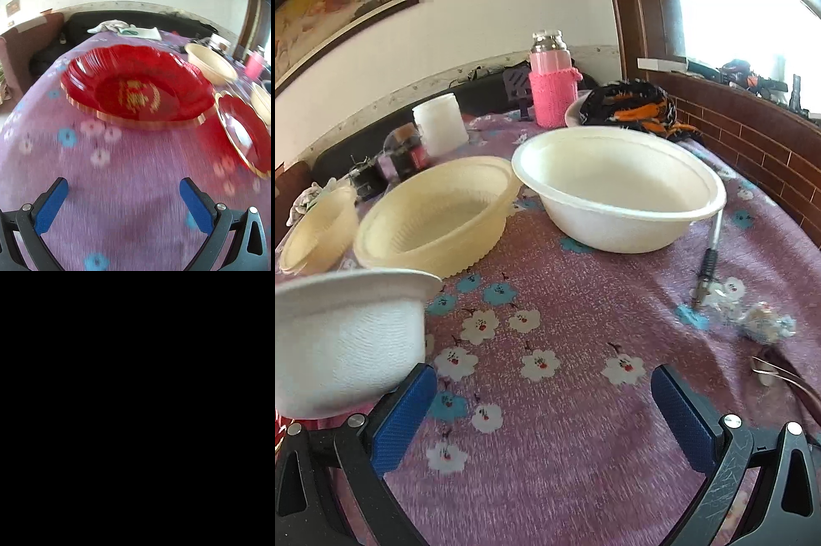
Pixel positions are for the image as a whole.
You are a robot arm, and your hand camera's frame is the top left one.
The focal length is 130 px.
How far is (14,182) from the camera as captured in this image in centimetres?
9.0

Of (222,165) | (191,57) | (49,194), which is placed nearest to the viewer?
(49,194)

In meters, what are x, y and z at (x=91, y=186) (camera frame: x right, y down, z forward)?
(-0.041, 0.047, 0.111)

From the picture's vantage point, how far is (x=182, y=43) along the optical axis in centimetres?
44.0

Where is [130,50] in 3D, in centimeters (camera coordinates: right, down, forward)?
(-0.7, -15.8, 20.9)

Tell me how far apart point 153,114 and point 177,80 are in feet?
0.285

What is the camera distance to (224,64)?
27.0 cm

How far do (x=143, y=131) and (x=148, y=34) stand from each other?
0.520 meters

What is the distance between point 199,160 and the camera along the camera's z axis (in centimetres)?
14.2

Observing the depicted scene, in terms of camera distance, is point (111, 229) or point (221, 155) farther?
point (221, 155)

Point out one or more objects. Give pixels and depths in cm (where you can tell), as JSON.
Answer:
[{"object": "armchair", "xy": [23, 50]}, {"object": "smaller red plate", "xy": [245, 132]}, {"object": "large red plate", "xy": [137, 89], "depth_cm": 20.0}]

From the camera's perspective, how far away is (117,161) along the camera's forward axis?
0.130m

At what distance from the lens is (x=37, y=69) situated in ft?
2.806

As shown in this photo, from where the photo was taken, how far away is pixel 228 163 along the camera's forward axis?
0.146m

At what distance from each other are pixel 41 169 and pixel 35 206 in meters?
0.063

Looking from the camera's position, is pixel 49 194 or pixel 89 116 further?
pixel 89 116

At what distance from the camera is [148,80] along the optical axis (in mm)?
219

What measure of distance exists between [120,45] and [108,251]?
293mm
